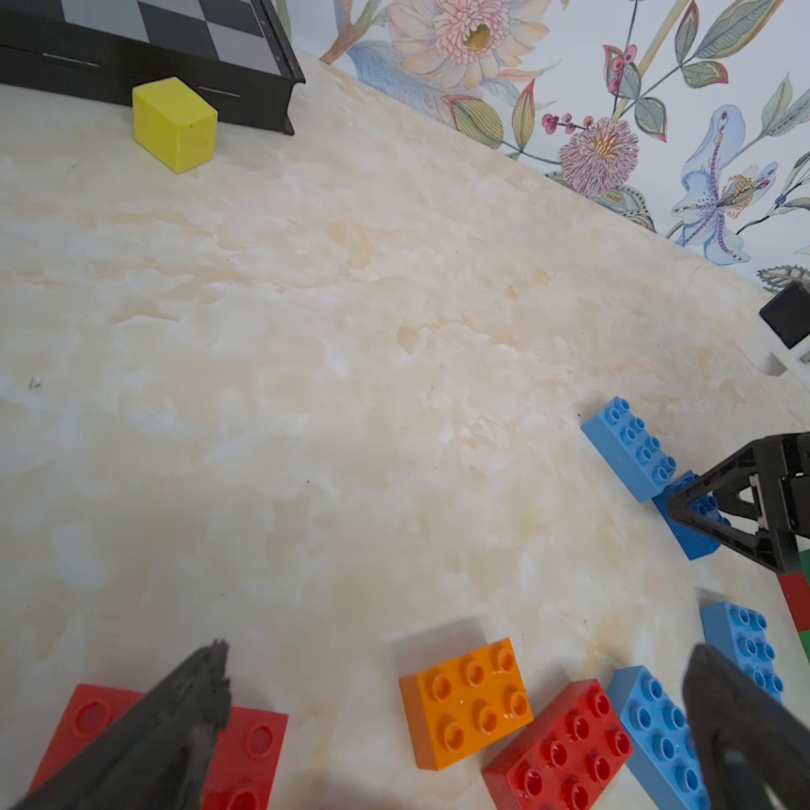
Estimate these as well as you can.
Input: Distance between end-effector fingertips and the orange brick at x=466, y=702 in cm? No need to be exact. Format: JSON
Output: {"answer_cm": 11}
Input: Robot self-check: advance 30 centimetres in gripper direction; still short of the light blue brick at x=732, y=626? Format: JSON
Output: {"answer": false}
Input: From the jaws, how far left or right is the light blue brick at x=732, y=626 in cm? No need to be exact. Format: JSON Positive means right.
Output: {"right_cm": 16}
